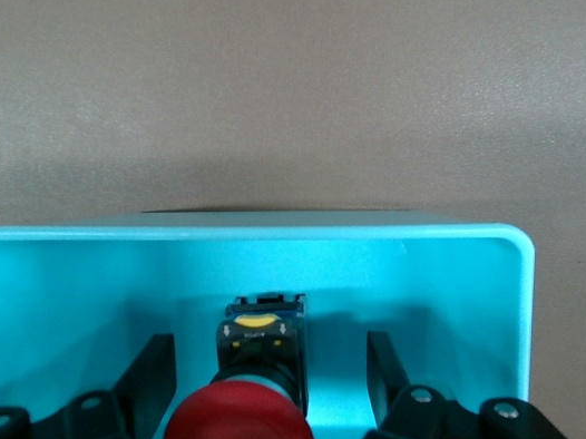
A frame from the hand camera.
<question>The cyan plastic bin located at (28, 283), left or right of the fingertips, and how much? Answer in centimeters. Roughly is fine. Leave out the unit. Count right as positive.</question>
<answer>-7</answer>
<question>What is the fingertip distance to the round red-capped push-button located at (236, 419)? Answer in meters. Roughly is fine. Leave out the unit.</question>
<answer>0.07</answer>
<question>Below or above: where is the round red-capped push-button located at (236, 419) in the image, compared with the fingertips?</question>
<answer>below</answer>
